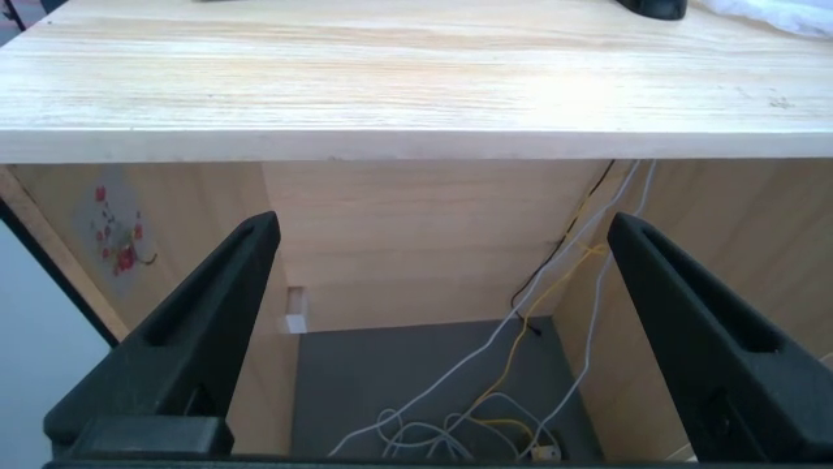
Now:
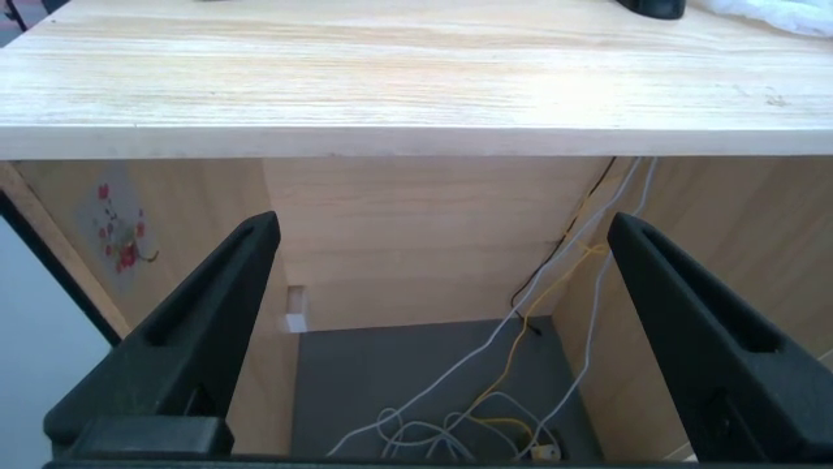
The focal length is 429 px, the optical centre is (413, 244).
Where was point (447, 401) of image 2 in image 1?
[447, 402]
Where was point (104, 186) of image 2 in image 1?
[101, 189]
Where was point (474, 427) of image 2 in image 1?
[474, 429]
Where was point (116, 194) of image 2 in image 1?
[113, 197]
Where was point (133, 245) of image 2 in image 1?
[131, 248]
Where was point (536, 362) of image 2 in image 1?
[537, 363]
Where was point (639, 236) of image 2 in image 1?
on the gripper
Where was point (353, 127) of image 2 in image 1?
[352, 130]
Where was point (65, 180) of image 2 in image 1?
[62, 183]
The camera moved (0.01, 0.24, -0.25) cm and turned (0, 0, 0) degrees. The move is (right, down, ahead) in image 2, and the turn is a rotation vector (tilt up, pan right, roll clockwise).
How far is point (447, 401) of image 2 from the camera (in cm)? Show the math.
In image 1: (447, 402)
Lens distortion: small
With the camera's turn undone = (447, 402) rotated by (0, 0, 0) degrees = (447, 402)
Disparity in y = 402 - 401 = 1 px, too small to triangulate
Estimated depth ≈ 105.7 cm
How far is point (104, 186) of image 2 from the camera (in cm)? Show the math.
In image 1: (101, 189)
Lens distortion: small
With the camera's turn undone = (101, 189) rotated by (0, 0, 0) degrees = (101, 189)
Disparity in x = 101 - 104 = -3 px, too small to triangulate
Estimated depth ≈ 29.1 cm
